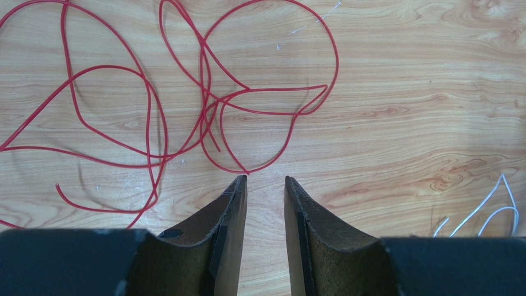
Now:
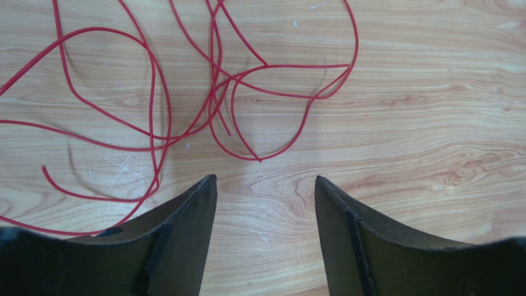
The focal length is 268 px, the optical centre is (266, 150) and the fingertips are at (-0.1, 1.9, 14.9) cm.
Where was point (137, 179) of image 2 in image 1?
[139, 192]
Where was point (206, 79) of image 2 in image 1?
[197, 101]
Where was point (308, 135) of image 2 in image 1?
[294, 148]
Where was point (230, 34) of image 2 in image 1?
[218, 60]
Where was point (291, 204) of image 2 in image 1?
[280, 211]
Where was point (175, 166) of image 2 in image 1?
[172, 180]
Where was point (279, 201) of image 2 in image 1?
[269, 209]
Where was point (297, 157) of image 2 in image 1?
[284, 169]
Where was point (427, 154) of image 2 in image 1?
[412, 162]
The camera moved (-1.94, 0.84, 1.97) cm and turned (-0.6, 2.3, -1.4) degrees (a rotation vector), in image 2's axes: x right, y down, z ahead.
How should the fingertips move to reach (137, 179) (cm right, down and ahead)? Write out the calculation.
Match in image 1: (139, 192)
Lens distortion: small, but there's too little parallax to triangulate reliably
Depth by eye ≈ 18.7 cm
Right of the camera = (x - centre x) * depth / focal length = (137 - 266) * 18.7 / 268 = -9.0 cm
Down from the camera = (y - centre y) * depth / focal length = (179 - 150) * 18.7 / 268 = 2.0 cm
From the fingertips = (right, down, depth) - fingertips = (-9.0, 2.0, 18.7) - (-0.1, 1.9, 14.9) = (-8.9, 0.1, 3.8) cm
Would the fingertips close on that exact spot? no
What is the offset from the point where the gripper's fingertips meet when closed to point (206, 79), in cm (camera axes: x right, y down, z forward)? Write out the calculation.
Match in image 1: (197, 101)
Lens distortion: small
Without the rotation = (197, 101) rotated by (0.6, -2.3, 1.4) degrees = (187, 96)
Parallax in x = 187 - 206 = -19 px
Pixels from centre = 187 - 266 = -79 px
Depth = (focal length * move right - pixels from centre * move ahead) / parallax = (268 * (-1.94) - (-79) * 1.97) / (-19) = (-519.92 - (-155.63)) / (-19) = -364.29 / (-19) = 19.2 cm
Right of the camera = (x - centre x) * depth / focal length = (206 - 266) * 19.2 / 268 = -4.3 cm
Down from the camera = (y - centre y) * depth / focal length = (79 - 150) * 19.2 / 268 = -5.1 cm
From the fingertips = (right, down, depth) - fingertips = (-4.3, -5.1, 19.2) - (-0.1, 1.9, 14.9) = (-4.2, -7.0, 4.3) cm
Would the fingertips close on that exact spot? no
